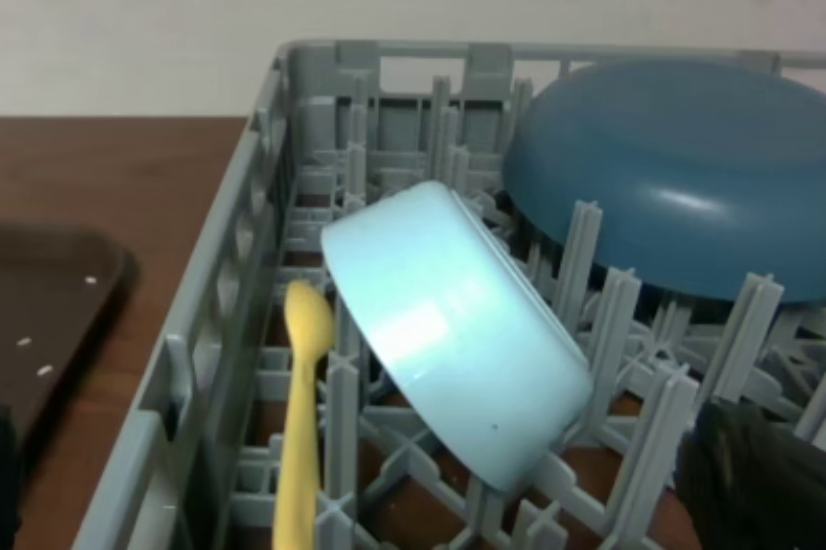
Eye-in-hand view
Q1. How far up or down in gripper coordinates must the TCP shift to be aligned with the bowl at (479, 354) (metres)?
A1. down by 0.054

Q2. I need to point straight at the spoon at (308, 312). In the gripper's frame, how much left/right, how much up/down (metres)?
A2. left by 0.017 / down by 0.108

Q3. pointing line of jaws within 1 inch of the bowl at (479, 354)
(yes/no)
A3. No

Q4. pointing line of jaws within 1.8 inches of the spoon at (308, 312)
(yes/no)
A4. No

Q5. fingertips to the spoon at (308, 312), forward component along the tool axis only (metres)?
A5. 0.205

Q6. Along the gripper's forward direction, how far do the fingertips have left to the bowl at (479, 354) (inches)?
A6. 3.9

